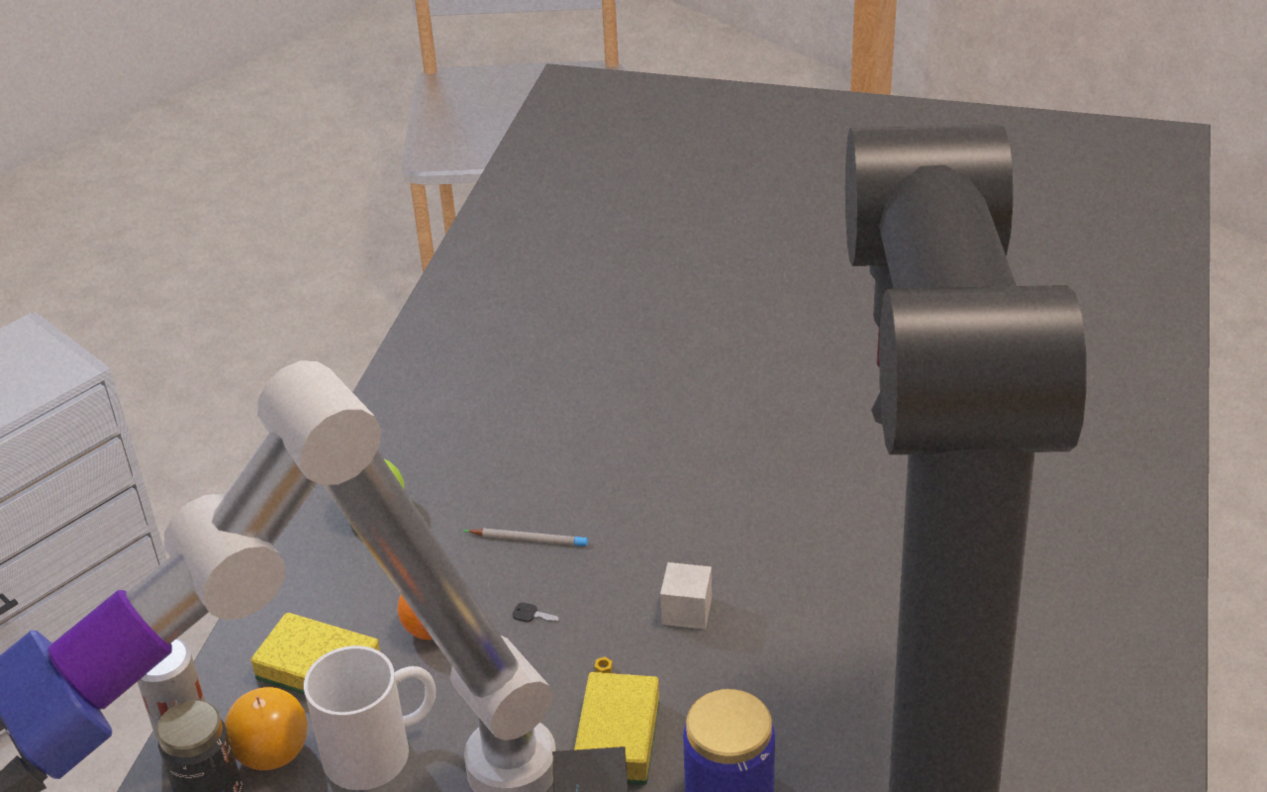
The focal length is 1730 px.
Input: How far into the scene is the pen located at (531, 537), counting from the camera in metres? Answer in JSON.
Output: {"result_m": 1.86}
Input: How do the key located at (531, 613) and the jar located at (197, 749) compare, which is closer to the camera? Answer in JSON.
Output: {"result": "jar"}
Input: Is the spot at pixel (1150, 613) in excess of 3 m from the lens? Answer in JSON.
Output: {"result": false}
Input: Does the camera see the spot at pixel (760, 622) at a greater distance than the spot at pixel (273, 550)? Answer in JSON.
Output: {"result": true}
